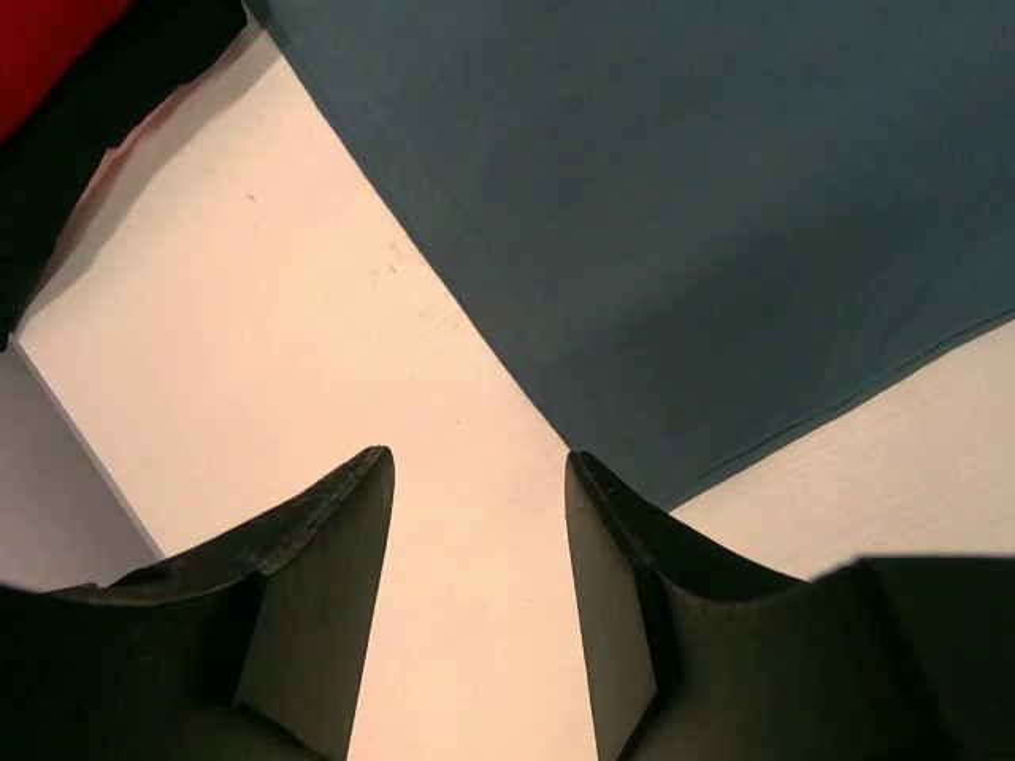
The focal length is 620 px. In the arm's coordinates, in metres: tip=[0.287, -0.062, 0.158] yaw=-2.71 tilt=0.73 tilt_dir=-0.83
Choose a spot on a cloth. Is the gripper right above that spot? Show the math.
Cloth: at (709, 217)
Spot straight below the gripper: (571, 368)
Offset right in the image ≈ 0.056 m
Offset up in the image ≈ 0.067 m
Image right, in the arm's axes = (cos(yaw), sin(yaw)) = (cos(-2.71), sin(-2.71)) = (-0.908, -0.418)
Image up, in the arm's axes = (-sin(yaw), cos(yaw)) = (0.418, -0.908)
Move = offset right × image right + offset up × image up = 0.056 × (-0.908, -0.418) + 0.067 × (0.418, -0.908) = (-0.023, -0.084) m
Goal = tip + move = (0.287, -0.062) + (-0.023, -0.084) = (0.264, -0.146) m
Distance to move = √((-0.023)² + (-0.084)²) = 0.087 m
Lined up (within 0.02 m)? 0.087 ≥ 0.02, so no
